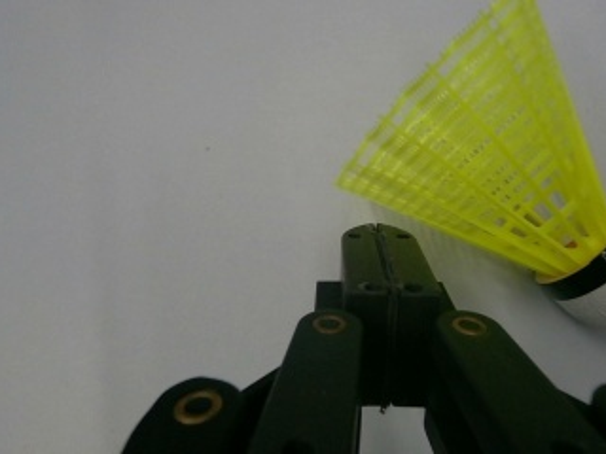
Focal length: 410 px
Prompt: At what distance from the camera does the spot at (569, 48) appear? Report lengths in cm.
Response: 13.0 centimeters

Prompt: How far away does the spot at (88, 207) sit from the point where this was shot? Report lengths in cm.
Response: 15.2 centimeters

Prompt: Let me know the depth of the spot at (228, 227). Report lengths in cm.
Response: 13.7 centimeters

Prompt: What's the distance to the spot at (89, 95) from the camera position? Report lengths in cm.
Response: 16.8 centimeters

